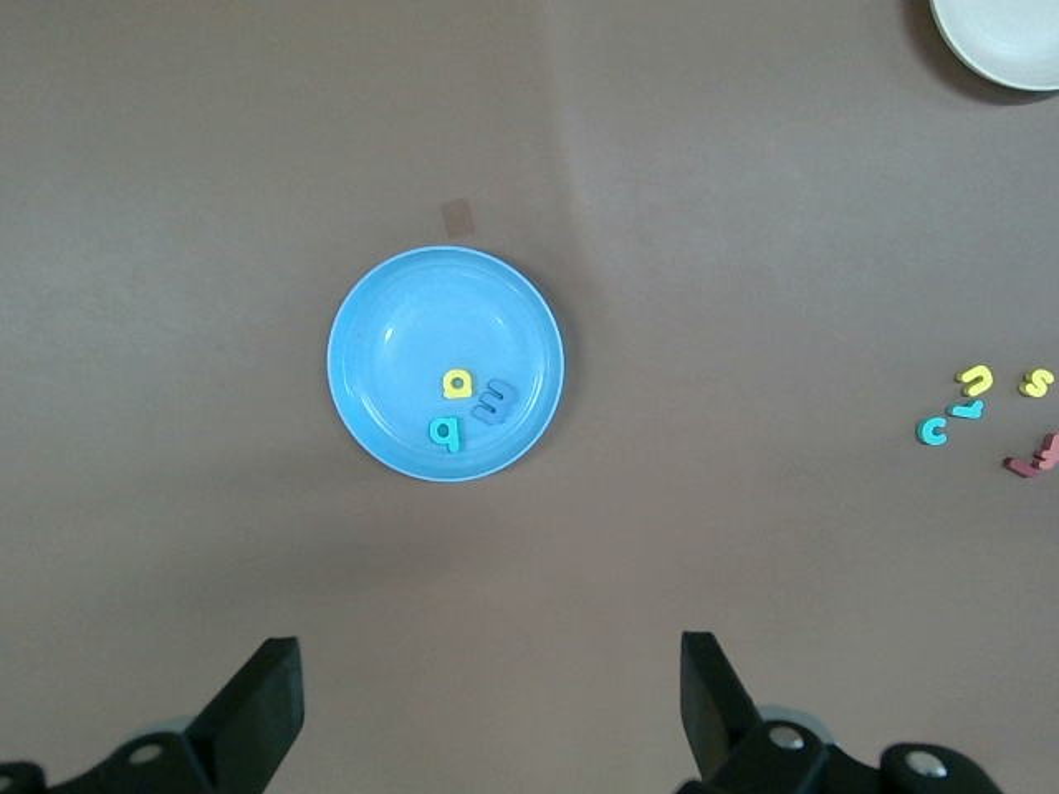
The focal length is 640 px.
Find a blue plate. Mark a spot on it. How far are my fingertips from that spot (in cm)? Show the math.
Where the fingertips would meet: at (494, 646), depth ≈ 16.4 cm
Blue plate: at (442, 318), depth ≈ 54.9 cm
Forward = object depth − fingertip depth = 54.9 − 16.4 = 38.5 cm
Right of the fingertips ≈ -6.8 cm
Down from the fingertips ≈ -13.6 cm
Straight-line distance = √(forward² + right² + down²) = √(38.5² + (-6.8)² + (-13.6)²) = 41.4 cm
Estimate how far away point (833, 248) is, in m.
0.55
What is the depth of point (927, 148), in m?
0.54
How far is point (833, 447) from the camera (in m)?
0.57
